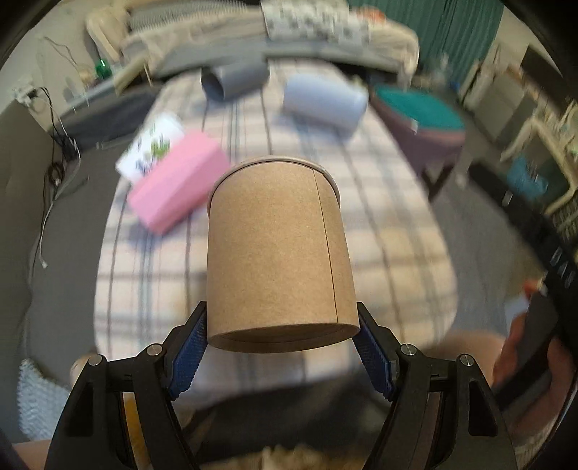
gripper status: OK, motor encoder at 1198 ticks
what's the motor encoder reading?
1198 ticks
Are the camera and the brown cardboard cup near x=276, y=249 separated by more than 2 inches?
Yep.
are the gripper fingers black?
yes, they're black
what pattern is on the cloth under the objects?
It has a plaid check of dark lines on a pale background.
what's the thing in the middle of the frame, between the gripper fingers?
a brown paper cup, upside down
